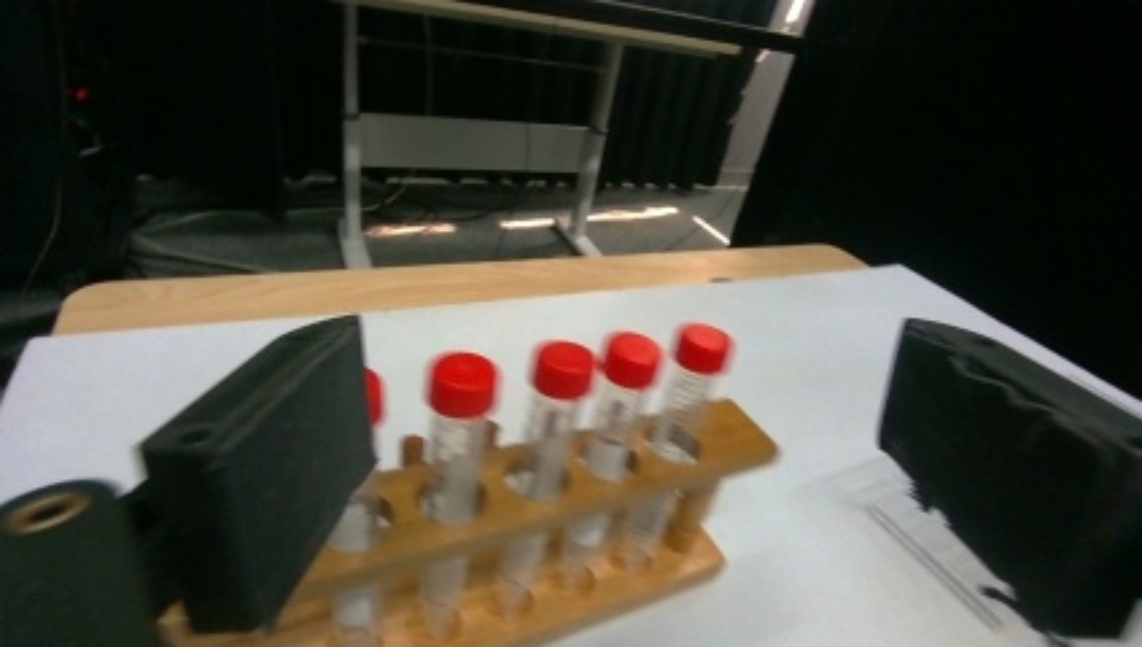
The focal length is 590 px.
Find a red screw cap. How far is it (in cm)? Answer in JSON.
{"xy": [704, 343], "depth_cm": 21.0}
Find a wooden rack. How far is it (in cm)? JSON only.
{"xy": [418, 543], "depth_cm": 17.5}
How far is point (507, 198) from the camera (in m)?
2.278
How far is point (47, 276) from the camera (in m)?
1.244
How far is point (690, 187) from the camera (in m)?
2.783
